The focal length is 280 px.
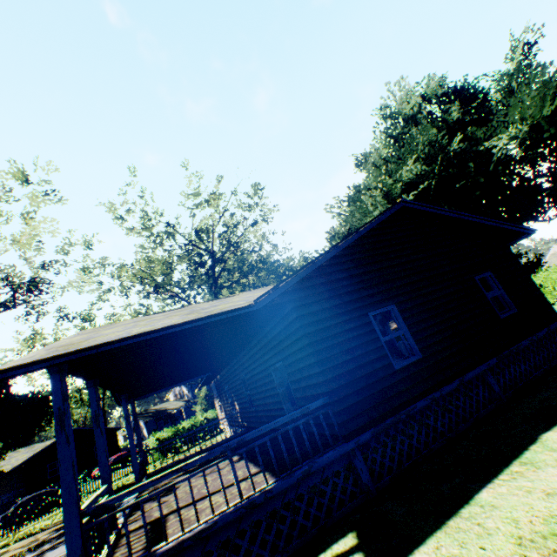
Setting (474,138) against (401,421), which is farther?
(474,138)

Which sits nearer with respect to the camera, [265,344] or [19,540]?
[265,344]

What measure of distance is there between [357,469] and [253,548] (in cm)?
244

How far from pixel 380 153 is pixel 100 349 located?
124 feet

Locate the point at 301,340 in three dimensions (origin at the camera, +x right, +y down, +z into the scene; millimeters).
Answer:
(580, 1564, 7000)

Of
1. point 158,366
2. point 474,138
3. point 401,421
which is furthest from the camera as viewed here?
point 474,138

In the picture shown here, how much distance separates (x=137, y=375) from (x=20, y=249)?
19.6 m

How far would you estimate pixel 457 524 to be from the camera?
4129mm

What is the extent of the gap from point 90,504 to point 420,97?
133 ft

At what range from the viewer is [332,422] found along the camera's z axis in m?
6.43

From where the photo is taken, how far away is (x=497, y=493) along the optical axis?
4.44 meters

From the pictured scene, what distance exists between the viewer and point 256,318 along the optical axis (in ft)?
25.1

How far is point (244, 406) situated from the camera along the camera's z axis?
14102 millimetres

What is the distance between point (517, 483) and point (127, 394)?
1252 cm

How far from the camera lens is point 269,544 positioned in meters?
4.95

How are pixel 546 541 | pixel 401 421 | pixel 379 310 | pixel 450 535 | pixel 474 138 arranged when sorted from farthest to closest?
pixel 474 138 → pixel 379 310 → pixel 401 421 → pixel 450 535 → pixel 546 541

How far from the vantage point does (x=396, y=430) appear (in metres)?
6.61

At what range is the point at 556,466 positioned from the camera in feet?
14.8

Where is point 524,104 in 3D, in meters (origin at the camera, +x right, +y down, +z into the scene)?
(19.02, -13.43, 21.55)

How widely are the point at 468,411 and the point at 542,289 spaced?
45.3 feet

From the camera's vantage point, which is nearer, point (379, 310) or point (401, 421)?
point (401, 421)

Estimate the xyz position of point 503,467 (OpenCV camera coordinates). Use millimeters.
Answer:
(4045, 3404, 5008)

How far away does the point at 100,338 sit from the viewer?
564 centimetres
